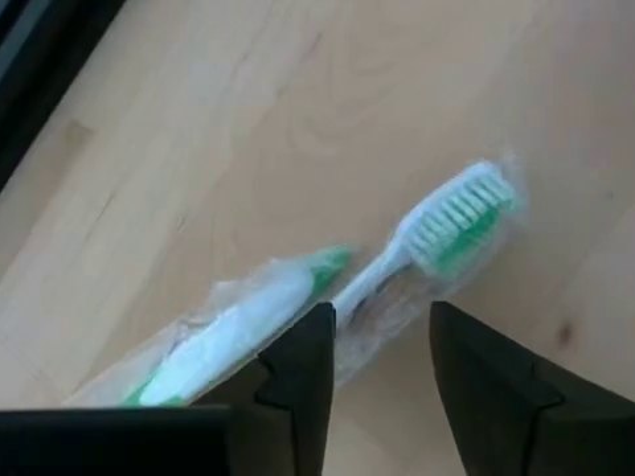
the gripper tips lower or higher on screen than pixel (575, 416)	higher
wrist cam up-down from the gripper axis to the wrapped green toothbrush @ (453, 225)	2.3 cm up
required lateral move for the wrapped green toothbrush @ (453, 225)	right
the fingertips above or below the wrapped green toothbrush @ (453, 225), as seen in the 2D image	below
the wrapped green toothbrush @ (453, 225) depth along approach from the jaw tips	0.5 cm
